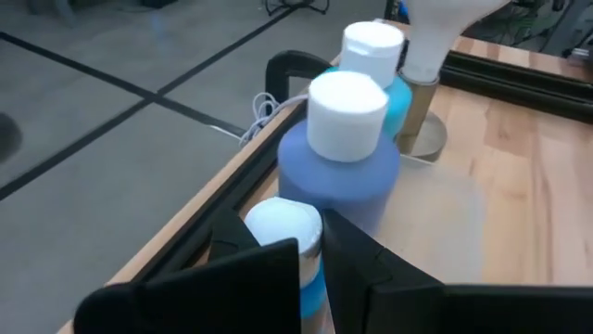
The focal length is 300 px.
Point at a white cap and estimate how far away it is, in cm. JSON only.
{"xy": [346, 108], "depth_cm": 9.5}
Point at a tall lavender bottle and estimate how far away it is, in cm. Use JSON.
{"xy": [338, 156], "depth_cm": 10.7}
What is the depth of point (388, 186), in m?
0.11
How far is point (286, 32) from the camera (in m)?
2.48
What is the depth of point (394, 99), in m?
0.14
